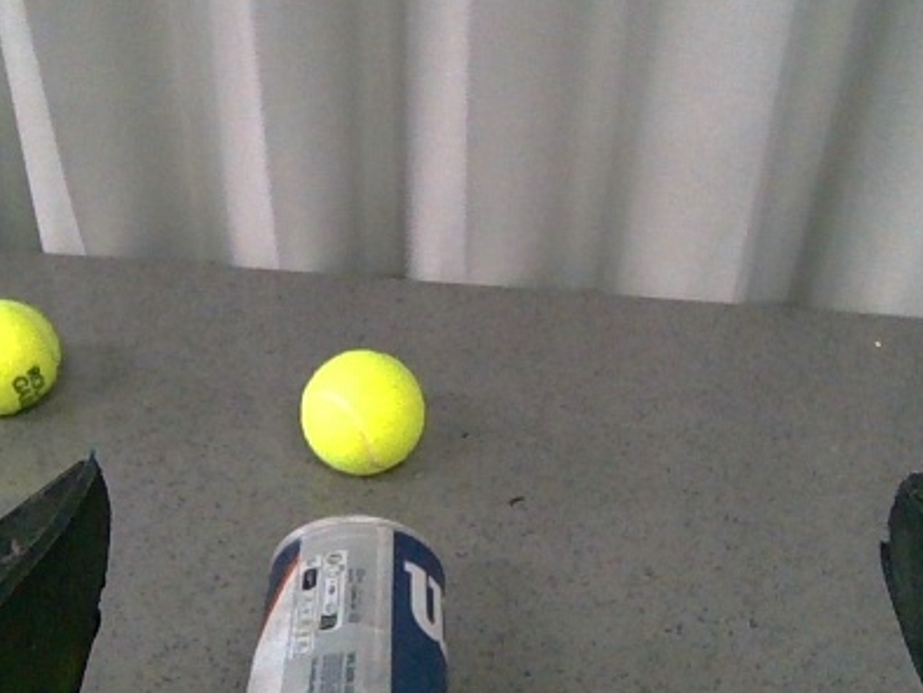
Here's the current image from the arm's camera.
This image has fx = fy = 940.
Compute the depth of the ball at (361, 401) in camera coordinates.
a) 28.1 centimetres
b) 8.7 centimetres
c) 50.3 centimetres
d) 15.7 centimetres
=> c) 50.3 centimetres
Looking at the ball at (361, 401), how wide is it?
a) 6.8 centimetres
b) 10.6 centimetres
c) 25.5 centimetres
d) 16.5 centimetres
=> a) 6.8 centimetres
